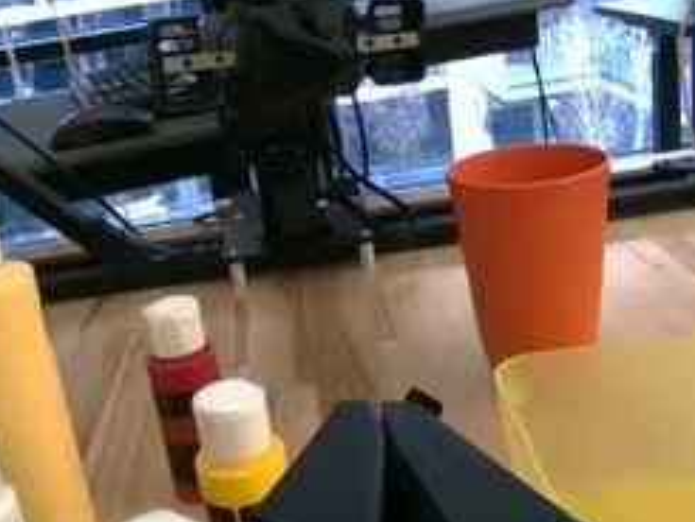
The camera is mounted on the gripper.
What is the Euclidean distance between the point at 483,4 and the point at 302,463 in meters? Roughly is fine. 1.19 m
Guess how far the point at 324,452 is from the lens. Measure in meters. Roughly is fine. 0.09 m
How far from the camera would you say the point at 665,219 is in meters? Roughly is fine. 0.76 m
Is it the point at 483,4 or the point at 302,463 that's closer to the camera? The point at 302,463
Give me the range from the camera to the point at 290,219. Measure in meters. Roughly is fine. 0.76 m
